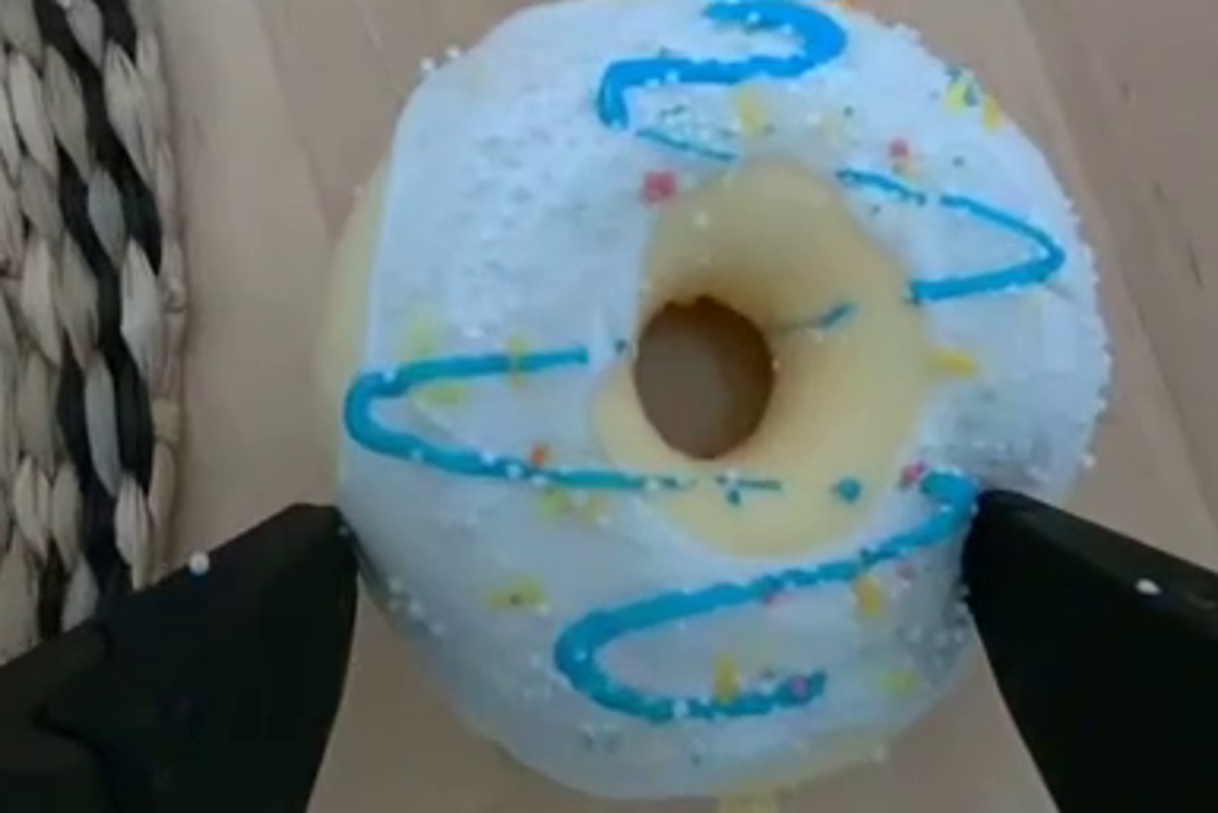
### Give me the depth of the white-iced donut. Report lengths in inches.
The scene depth at the white-iced donut is 3 inches.

### Measured side to side, is the white-iced donut larger than 5 inches?
no

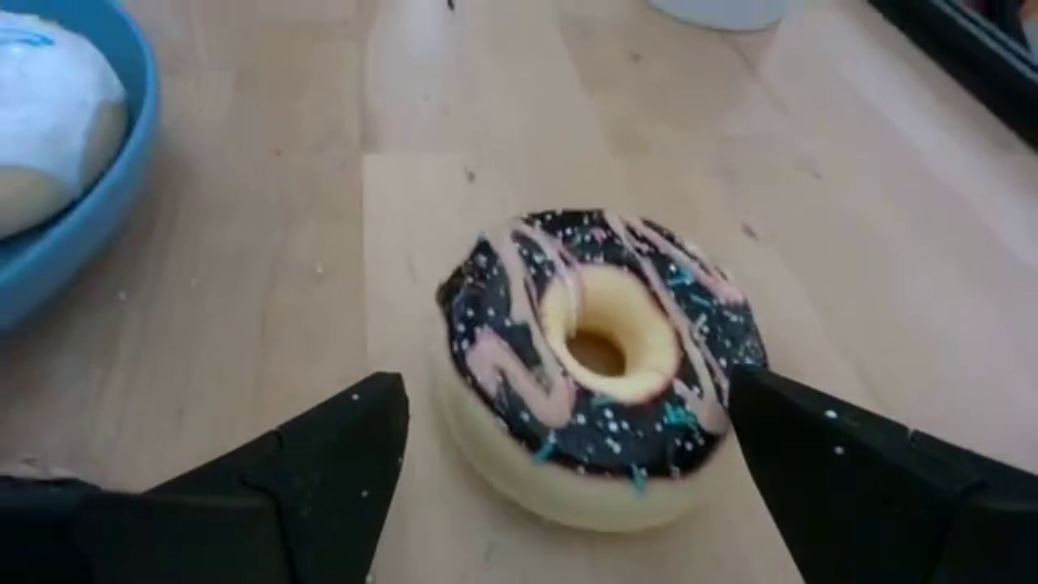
### Give me the depth of the chocolate donut. Report lengths in inches.
The scene depth at the chocolate donut is 4 inches.

### Measured side to side, is the chocolate donut larger than 1.7 inches?
yes

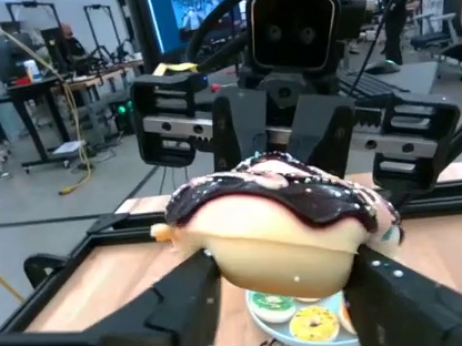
### Give me the depth of the yellow donut seen at <314, 325>. Report lengths in inches.
The scene depth at the yellow donut seen at <314, 325> is 14 inches.

### Measured side to side, is the yellow donut seen at <314, 325> larger than 3.3 inches?
no

